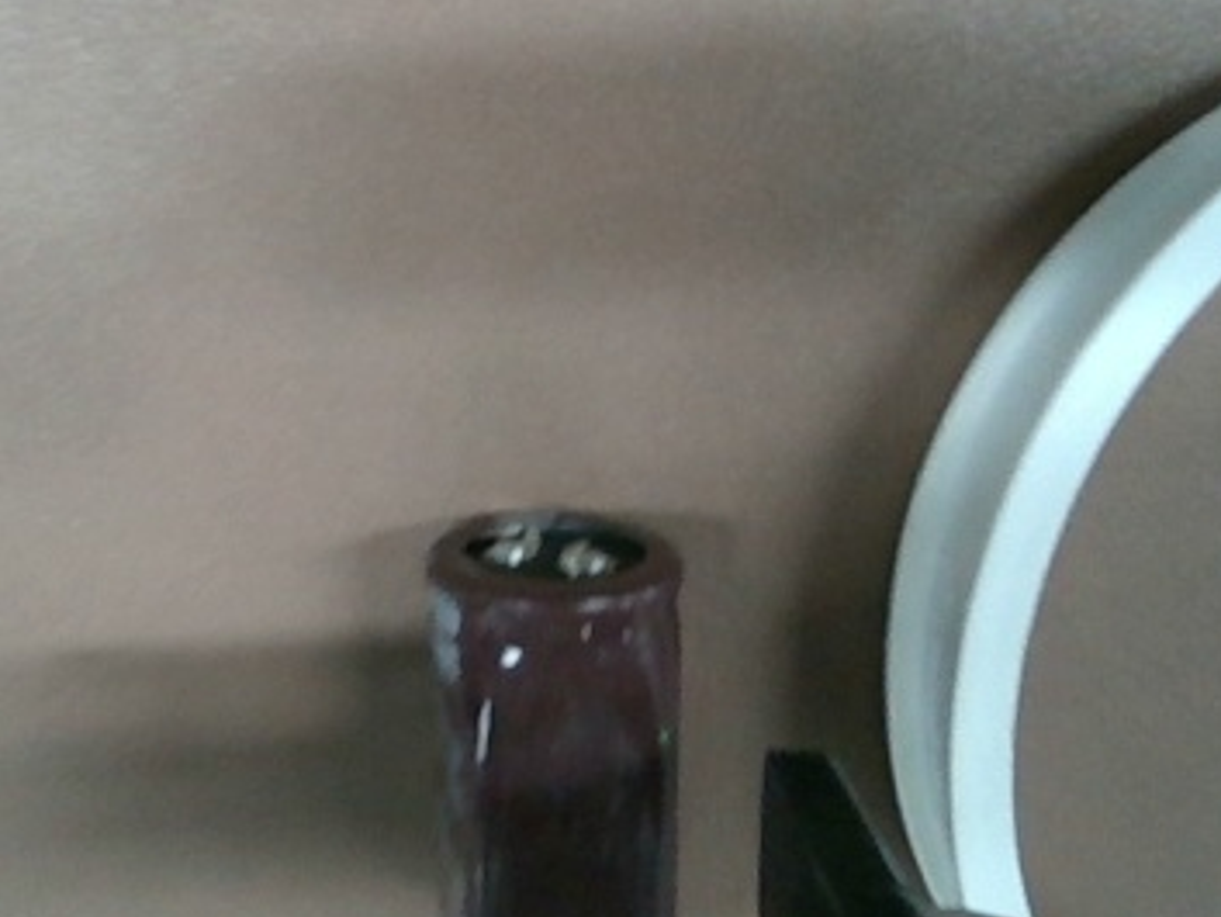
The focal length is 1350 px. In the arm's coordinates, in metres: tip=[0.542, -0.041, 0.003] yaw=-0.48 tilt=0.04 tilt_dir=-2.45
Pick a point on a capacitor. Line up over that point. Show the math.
Capacitor: pixel (555, 804)
Where the gripper would land: (372, 781)
Offset right in the picture ≈ 0.022 m
Offset up in the picture ≈ 0.009 m
Picture right, in the arm's axes = (cos(yaw), sin(yaw)) = (cos(-0.48), sin(-0.48)) = (0.887, -0.462)
Picture up, in the arm's axes = (-sin(yaw), cos(yaw)) = (0.462, 0.887)
Move = offset right · picture right + offset up · picture up = 0.022 · (0.887, -0.462) + 0.009 · (0.462, 0.887) = (0.024, -0.002) m
New position = tip + move = (0.542, -0.041) + (0.024, -0.002) = (0.566, -0.043) m
Distance to move = √(0.024² + (-0.002)²) = 0.024 m
Lined up before the move (within 0.02 m)? 0.024 ≥ 0.02, so no
